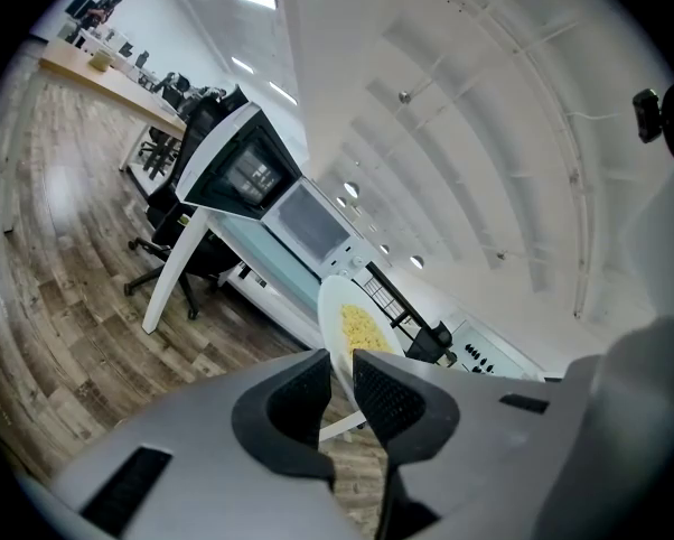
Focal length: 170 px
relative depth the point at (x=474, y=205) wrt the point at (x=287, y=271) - 247 cm
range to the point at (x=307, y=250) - 67 cm
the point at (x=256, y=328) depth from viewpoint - 124 cm
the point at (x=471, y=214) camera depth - 321 cm
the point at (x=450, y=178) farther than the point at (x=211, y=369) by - 227 cm
